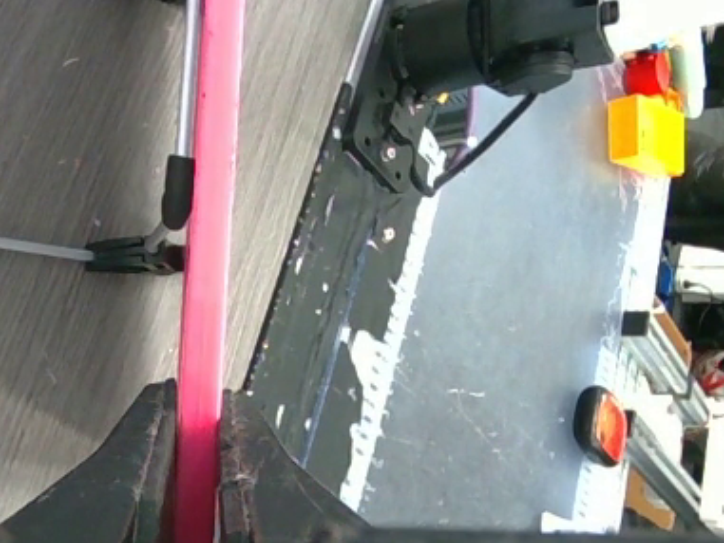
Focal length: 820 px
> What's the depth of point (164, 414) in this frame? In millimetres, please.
Looks like 121 mm.
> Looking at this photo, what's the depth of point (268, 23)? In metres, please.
About 0.494 m.
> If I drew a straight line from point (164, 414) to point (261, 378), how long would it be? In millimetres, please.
They're about 354 mm apart.
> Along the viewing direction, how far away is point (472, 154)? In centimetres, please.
Maybe 63.7 cm.
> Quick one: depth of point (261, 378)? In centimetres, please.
I'd say 47.1 cm.
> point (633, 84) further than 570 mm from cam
yep
